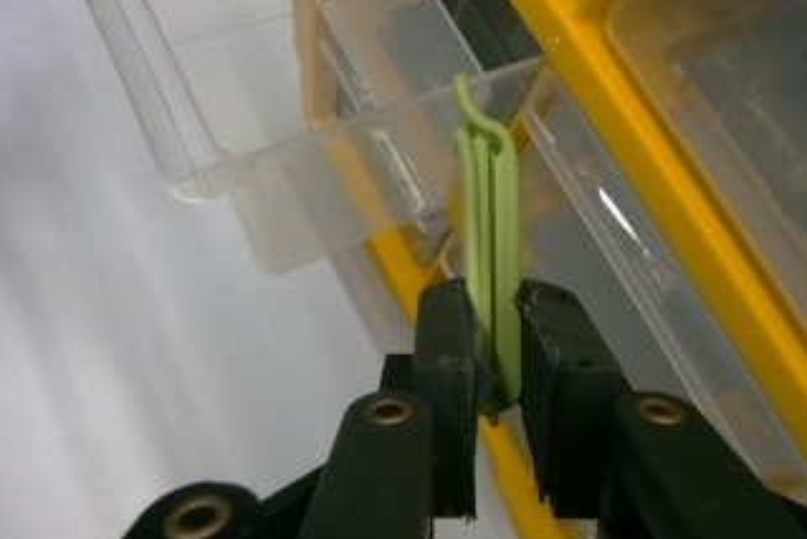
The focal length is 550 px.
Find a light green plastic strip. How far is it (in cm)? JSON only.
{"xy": [486, 153], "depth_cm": 8.6}
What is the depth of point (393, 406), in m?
0.07
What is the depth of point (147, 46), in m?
0.13
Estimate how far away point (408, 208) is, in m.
0.19
